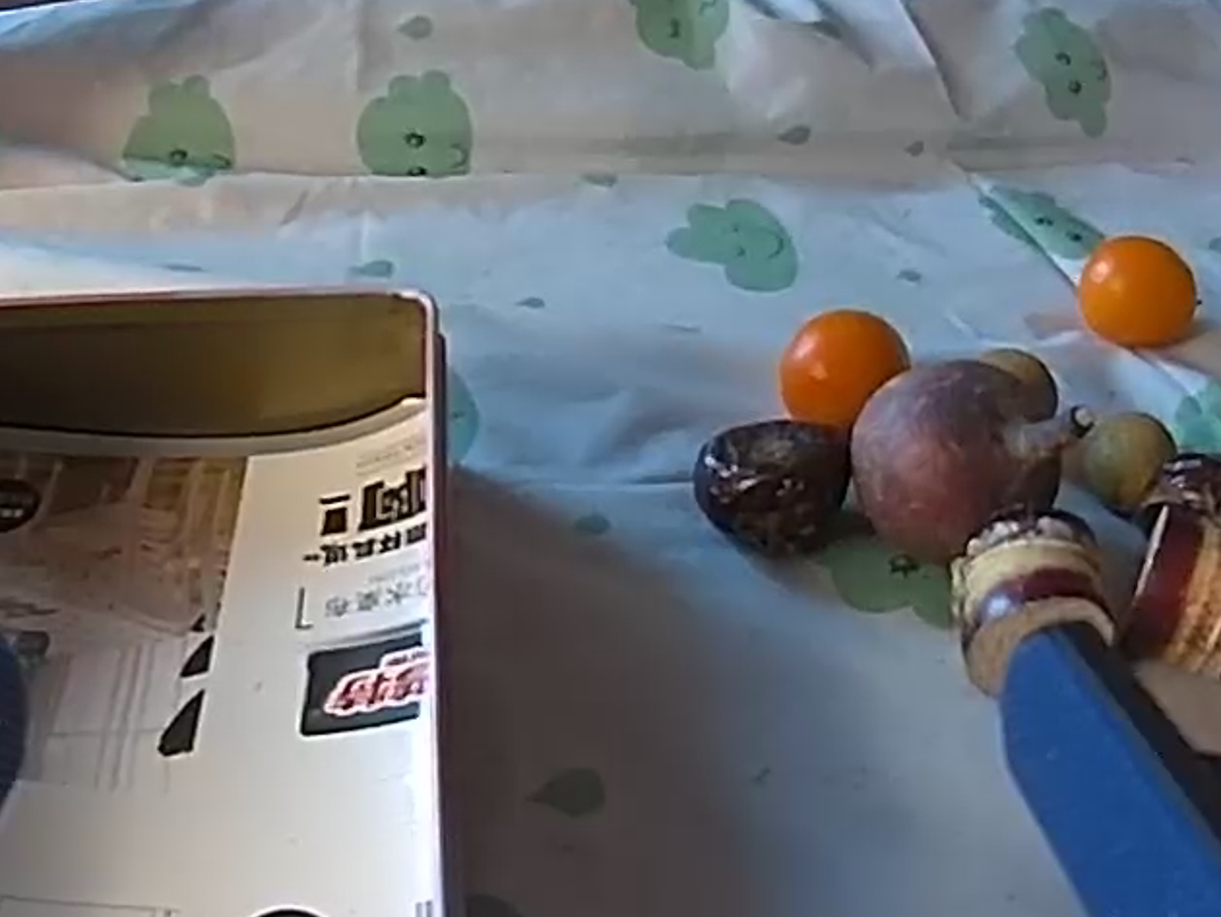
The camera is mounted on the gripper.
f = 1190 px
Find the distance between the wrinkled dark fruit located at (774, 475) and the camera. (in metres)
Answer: 0.254
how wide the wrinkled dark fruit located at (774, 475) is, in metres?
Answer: 0.035
